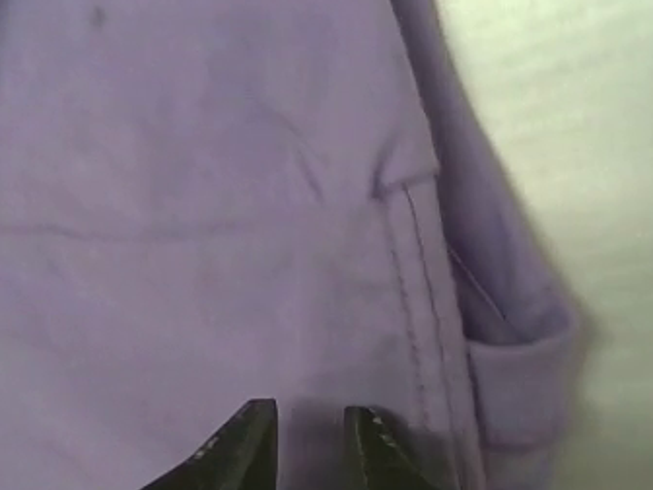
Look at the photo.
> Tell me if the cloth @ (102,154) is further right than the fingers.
No
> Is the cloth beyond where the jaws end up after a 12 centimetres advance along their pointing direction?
No
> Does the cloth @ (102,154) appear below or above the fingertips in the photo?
Above
